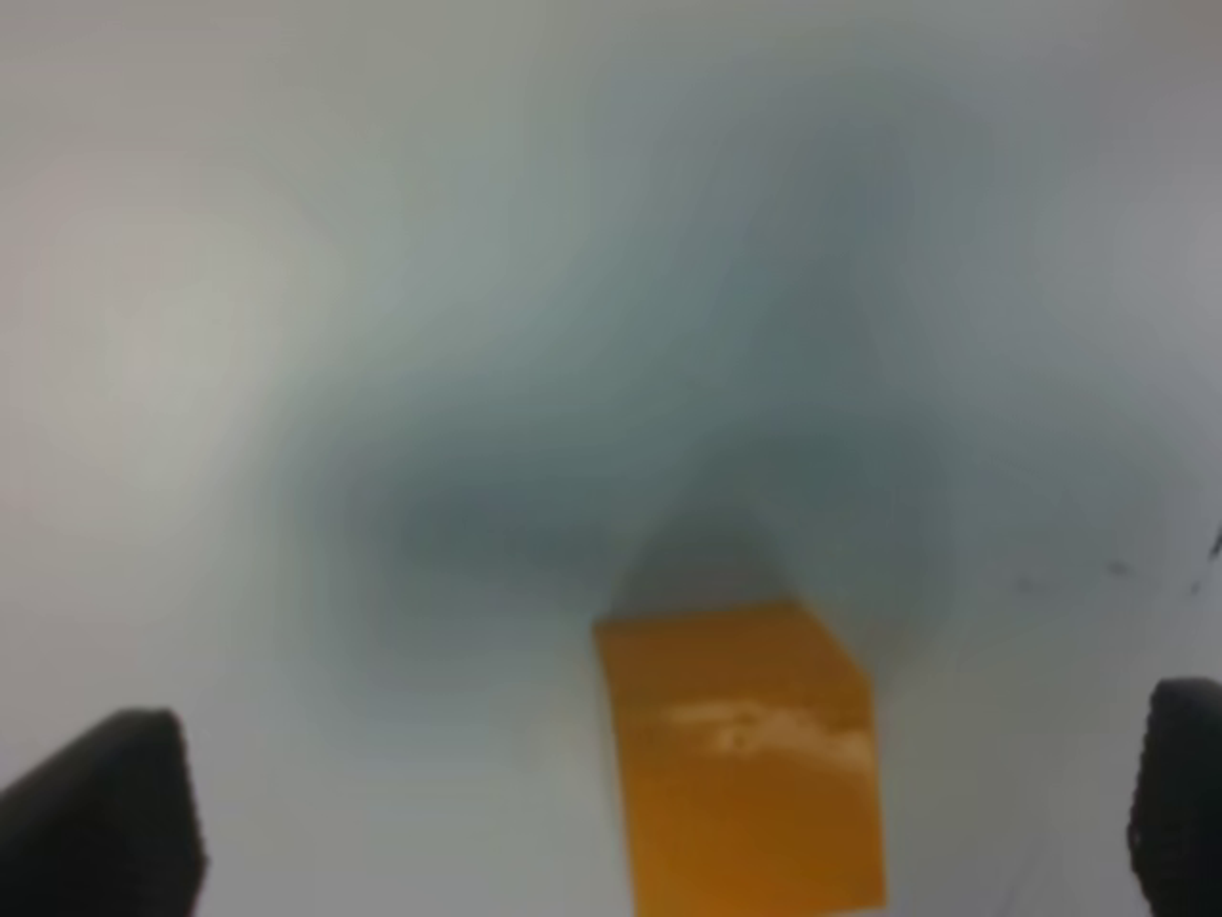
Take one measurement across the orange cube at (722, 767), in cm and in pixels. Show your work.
Real size ≈ 3.9 cm
Edges: (621, 778), (875, 751)
Size in pixels = √((875 - 621)² + (778 - 751)²) = 255 px
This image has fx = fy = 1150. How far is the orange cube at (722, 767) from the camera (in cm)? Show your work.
Depth = focal length · real size / size in pixels = 1150 · 3.9 / 255 = 17.6 cm
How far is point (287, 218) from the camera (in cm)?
19.4
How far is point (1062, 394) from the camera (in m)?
0.213
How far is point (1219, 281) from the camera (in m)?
0.214
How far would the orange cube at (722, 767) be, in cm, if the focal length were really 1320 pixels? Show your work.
Depth = focal length · real size / size in pixels = 1320 · 3.9 / 255 = 20.2 cm
